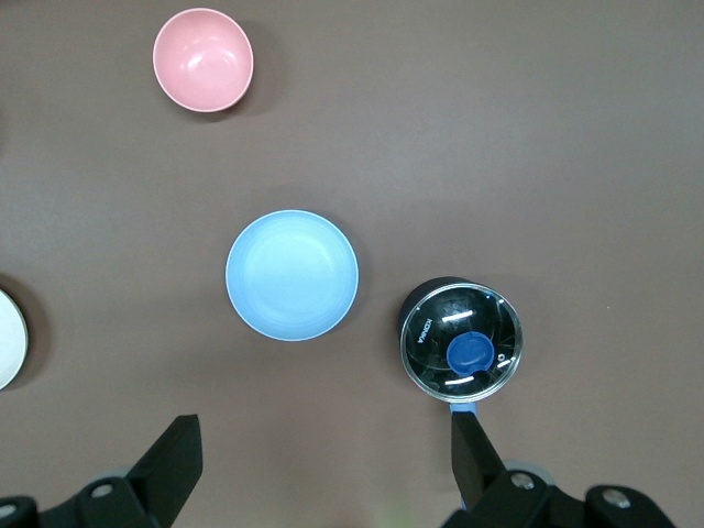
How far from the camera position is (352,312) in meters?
0.670

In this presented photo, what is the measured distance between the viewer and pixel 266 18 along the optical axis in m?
0.613

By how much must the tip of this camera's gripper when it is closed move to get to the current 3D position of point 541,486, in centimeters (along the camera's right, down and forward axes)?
(5.6, -0.6, -6.2)

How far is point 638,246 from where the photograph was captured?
25.70 inches

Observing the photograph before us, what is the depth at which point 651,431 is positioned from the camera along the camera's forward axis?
688mm

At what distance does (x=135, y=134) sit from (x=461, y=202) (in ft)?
1.645

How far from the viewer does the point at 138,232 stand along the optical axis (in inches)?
25.70

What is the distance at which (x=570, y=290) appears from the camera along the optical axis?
66.2 centimetres

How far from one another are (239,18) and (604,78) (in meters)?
0.543

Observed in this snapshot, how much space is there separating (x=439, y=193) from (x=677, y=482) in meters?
0.621

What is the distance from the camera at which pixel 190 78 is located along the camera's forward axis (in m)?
0.605

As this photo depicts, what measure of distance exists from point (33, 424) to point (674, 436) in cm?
104.6

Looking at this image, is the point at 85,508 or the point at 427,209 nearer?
the point at 85,508

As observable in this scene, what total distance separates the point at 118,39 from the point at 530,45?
60.4cm

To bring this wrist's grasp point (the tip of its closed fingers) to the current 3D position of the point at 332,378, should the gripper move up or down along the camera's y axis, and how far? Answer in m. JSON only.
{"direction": "down", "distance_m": 0.121}

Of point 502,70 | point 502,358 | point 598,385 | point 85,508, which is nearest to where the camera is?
point 85,508

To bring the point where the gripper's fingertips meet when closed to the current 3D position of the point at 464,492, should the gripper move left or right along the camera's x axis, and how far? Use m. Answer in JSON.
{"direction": "right", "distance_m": 0.045}

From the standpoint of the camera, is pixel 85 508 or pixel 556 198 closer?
pixel 85 508

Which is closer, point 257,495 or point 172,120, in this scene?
point 172,120

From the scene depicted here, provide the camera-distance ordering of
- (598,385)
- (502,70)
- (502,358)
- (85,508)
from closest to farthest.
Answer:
1. (85,508)
2. (502,358)
3. (502,70)
4. (598,385)

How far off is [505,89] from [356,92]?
0.220 meters

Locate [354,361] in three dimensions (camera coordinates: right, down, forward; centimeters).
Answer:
(0.0, 15.2, 67.7)

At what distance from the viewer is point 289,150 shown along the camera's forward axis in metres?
0.639

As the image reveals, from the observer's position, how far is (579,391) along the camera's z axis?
680 mm

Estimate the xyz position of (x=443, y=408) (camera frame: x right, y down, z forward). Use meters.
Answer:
(0.144, 0.231, 0.685)

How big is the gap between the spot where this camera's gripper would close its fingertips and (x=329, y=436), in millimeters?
569

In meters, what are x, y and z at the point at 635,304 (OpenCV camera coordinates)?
(0.441, 0.060, 0.664)
